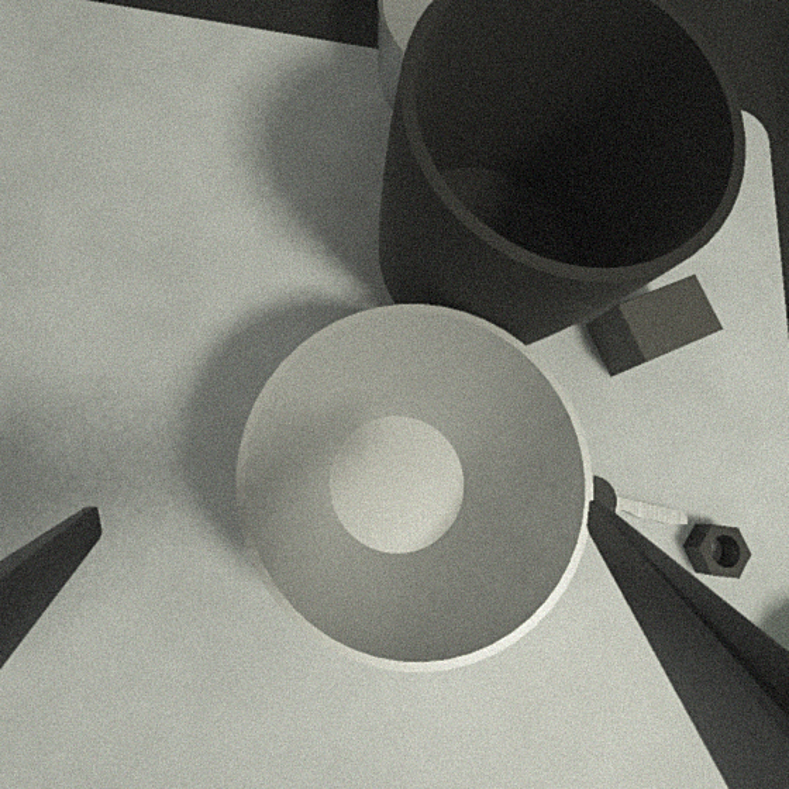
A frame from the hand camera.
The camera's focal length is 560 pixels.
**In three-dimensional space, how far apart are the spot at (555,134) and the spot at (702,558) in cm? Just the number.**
17.1

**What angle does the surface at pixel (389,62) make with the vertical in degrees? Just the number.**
8

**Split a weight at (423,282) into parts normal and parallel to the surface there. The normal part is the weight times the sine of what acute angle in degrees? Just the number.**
4

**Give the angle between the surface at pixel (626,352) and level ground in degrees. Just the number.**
90

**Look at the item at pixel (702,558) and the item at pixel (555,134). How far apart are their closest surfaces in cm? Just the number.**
9.5

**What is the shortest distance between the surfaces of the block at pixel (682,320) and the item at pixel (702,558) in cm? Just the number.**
6.7

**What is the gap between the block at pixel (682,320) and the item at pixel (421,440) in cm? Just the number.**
5.4

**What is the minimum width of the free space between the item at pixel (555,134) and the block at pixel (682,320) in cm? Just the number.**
0.8

